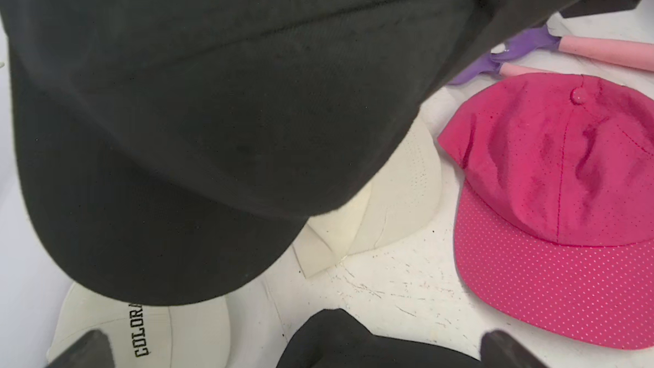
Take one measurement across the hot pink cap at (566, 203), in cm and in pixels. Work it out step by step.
Physical size: about 23.5 cm
Edge pixels: (537, 326), (597, 77)
Apparent size = sqrt((597 - 537)^2 + (326 - 77)^2) = 256 px
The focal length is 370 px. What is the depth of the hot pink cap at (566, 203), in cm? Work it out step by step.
Depth = focal length * physical size / apparent size = 370 * 23.5 / 256 = 34.0 cm
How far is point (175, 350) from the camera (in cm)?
43.9
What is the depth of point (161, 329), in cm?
44.6
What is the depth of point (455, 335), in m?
0.346
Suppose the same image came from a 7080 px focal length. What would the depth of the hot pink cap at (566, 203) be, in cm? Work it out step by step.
Depth = focal length * physical size / apparent size = 7080 * 23.5 / 256 = 649.9 cm
